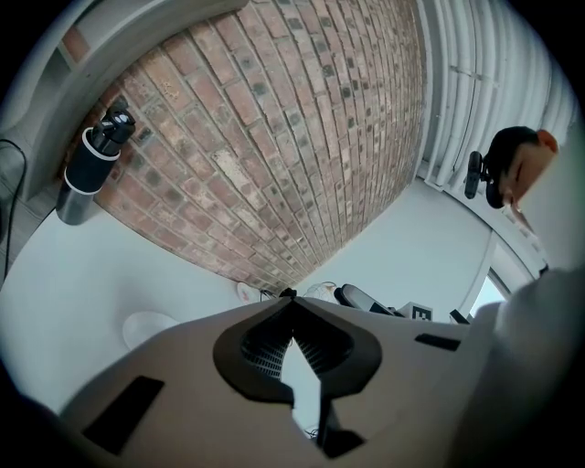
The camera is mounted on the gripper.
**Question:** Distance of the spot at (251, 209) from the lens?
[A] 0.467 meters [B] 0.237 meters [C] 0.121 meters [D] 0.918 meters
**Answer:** [A] 0.467 meters

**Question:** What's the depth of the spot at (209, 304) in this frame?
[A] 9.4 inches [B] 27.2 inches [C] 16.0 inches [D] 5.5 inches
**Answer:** [C] 16.0 inches

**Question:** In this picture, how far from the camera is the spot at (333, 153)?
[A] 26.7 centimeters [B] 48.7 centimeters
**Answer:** [B] 48.7 centimeters

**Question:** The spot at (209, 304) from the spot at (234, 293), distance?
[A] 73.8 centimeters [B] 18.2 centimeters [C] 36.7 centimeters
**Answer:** [B] 18.2 centimeters

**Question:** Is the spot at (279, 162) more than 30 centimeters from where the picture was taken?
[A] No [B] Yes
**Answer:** [B] Yes

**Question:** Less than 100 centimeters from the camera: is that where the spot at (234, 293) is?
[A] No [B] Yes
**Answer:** [B] Yes

